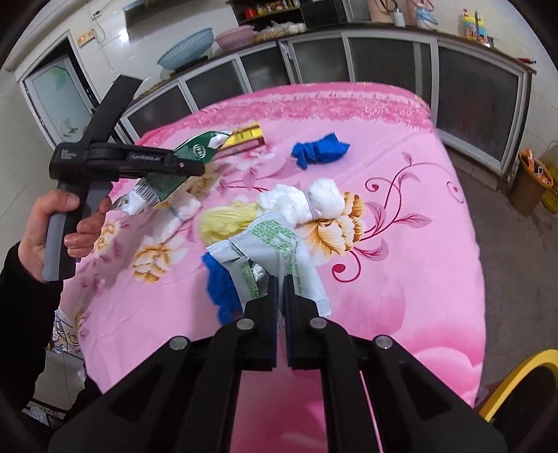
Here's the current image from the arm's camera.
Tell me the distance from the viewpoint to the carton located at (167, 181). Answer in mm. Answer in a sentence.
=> In this image, the depth of the carton located at (167, 181) is roughly 198 mm.
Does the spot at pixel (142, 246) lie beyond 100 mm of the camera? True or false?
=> true
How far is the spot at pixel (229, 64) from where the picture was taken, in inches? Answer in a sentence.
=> The spot at pixel (229, 64) lies at roughly 49.0 in from the camera.
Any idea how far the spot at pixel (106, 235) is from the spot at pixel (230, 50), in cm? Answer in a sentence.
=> The distance separating the spot at pixel (106, 235) and the spot at pixel (230, 50) is roughly 178.7 cm.
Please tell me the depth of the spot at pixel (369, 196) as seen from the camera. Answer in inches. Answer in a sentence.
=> The estimated depth of the spot at pixel (369, 196) from the camera is 8.9 in.
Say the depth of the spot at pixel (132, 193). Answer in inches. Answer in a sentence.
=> Seen from the camera, the spot at pixel (132, 193) lies at a depth of 6.6 in.
